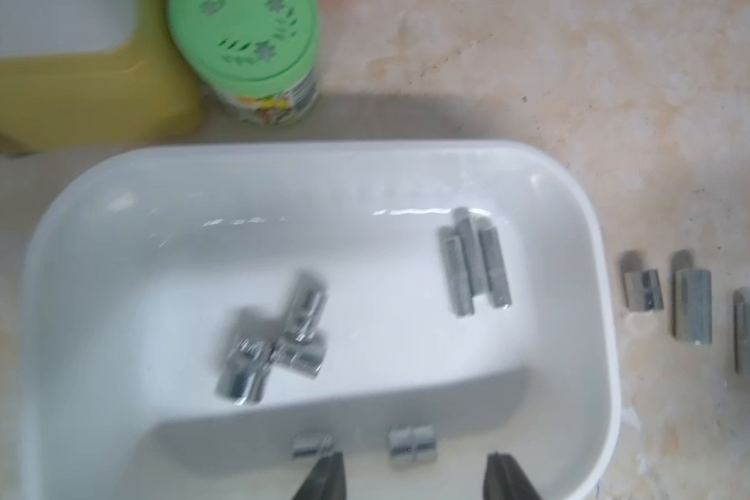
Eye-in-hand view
(1) Which direction along each gripper axis, and how far, to get the fingertips on the green-lidded jar (metres)? Answer in JSON. Count right and up and forward as positive.
Solution: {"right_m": -0.088, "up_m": 0.106, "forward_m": 0.150}
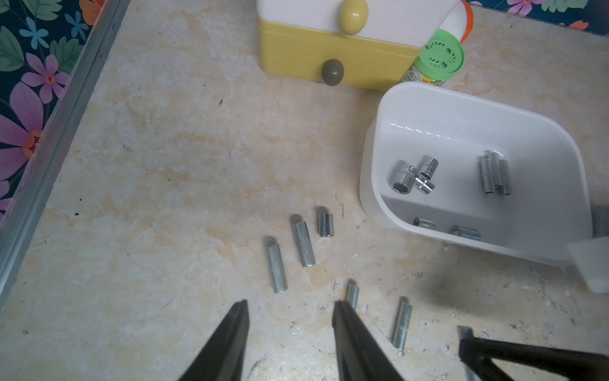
(2) Which direction along each gripper axis, and how far, to get the fingertips on the green-lidded jar (metres)? Answer in JSON. Use signs: + is right and up and forward.
Solution: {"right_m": 0.187, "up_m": 0.103, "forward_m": 0.256}
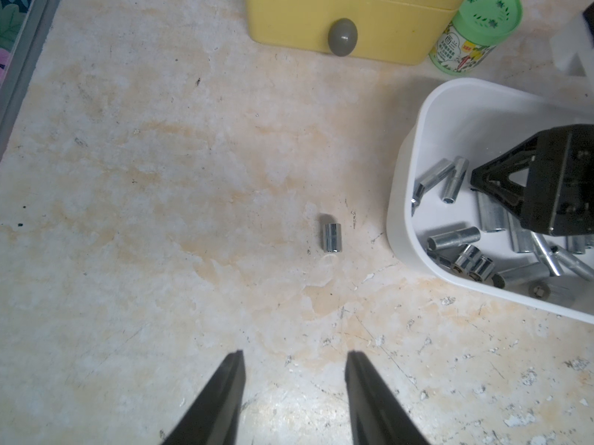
(3) Which direction along each gripper axis, and how far, to get the fingertips on the slim chrome socket at x=456, y=180 (metres)? Answer in JSON. Count right and up and forward as positive.
Solution: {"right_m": 0.158, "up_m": 0.010, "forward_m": 0.183}
